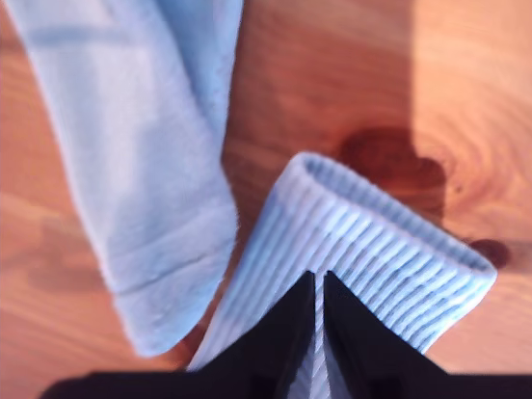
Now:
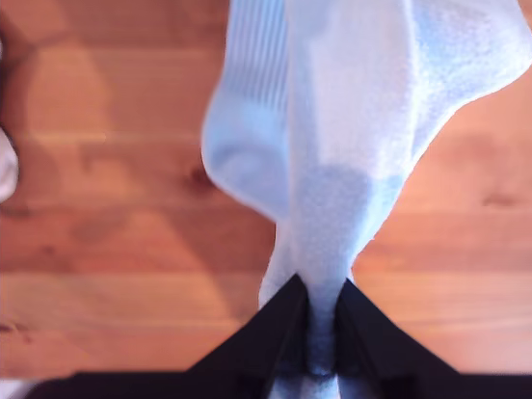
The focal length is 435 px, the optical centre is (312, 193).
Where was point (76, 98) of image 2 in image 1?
[31, 154]
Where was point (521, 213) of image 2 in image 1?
out of view
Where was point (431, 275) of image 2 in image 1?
out of view
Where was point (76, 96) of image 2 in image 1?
[32, 151]
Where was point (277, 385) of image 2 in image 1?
on the gripper
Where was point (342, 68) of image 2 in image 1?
out of view
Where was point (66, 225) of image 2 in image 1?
out of view
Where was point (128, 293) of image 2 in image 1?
out of view
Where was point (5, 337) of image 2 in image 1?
out of view
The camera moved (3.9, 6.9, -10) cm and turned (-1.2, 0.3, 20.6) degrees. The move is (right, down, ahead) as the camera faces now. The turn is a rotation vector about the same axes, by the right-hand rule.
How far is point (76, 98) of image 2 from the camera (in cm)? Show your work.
Match in image 1: (31, 154)
Lens distortion: small
With the camera's turn undone = (31, 154) rotated by (1.2, -0.3, -20.6) degrees = (31, 247)
Shift in y = 247 − 98 = 149 px
Pixels from centre = 247 − 193 = 54 px
Depth = (focal length × move down − pixels from centre × move ahead) ÷ shift = (435 × 6.9 − 54 × (-10)) ÷ 149 = (3001.5 − (-540)) ÷ 149 = 3541.5 ÷ 149 = 23.8 cm
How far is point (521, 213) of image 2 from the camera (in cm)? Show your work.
Match in image 1: out of view, so can't triangulate
Estimated depth ≈ 26.4 cm
